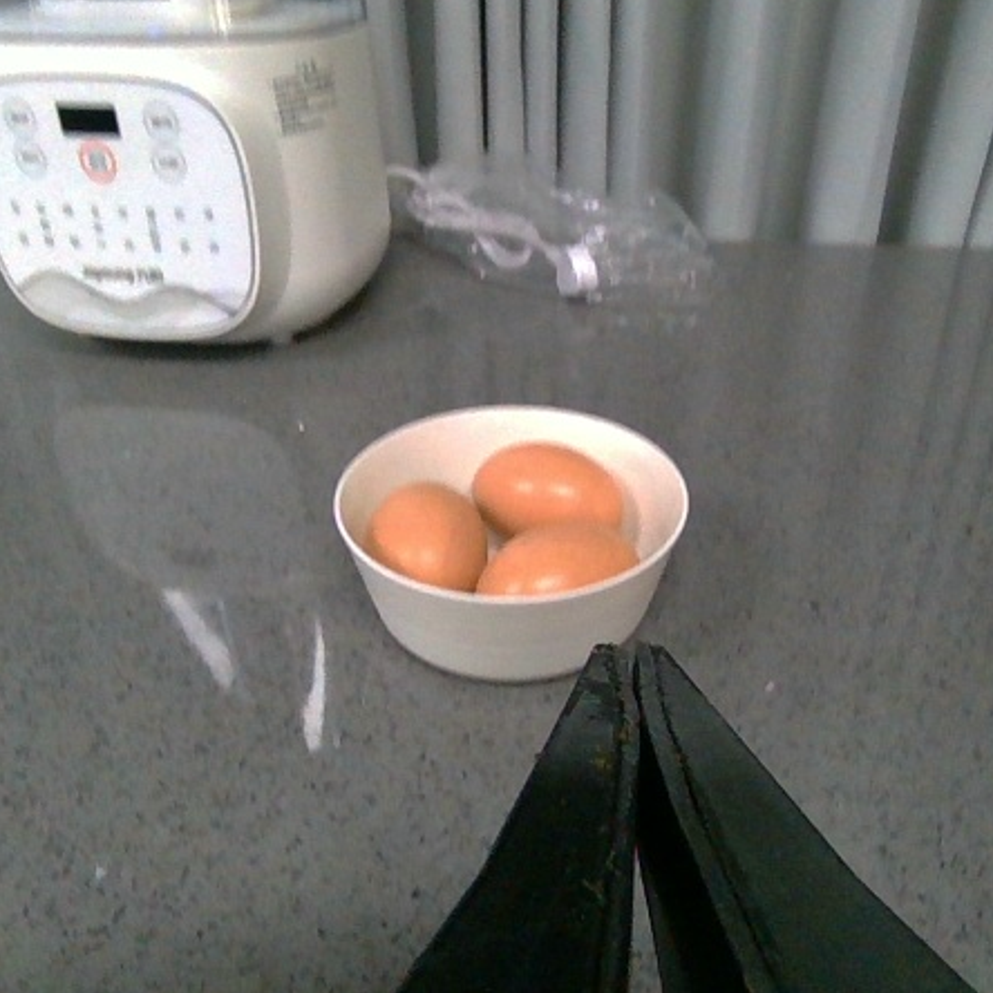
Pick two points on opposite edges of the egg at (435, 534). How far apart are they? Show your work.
Actual size ≈ 4.1 cm
Opposite edges: (376, 511), (486, 555)
Apparent size = √((486 − 376)² + (555 − 511)²) = 118 px
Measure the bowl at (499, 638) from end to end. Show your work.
Actual size ≈ 10.9 cm
Opposite edges: (347, 543), (674, 543)
Apparent size = 674 − 347 = 327 px
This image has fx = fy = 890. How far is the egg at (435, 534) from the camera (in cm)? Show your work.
Depth = focal length × actual size ÷ apparent size = 890 × 4.1 ÷ 118 = 30.9 cm
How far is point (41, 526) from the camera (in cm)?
36.6
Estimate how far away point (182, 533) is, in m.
0.363
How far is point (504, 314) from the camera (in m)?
0.577
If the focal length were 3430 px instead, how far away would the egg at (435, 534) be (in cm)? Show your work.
Depth = focal length × actual size ÷ apparent size = 3430 × 4.1 ÷ 118 = 119.2 cm
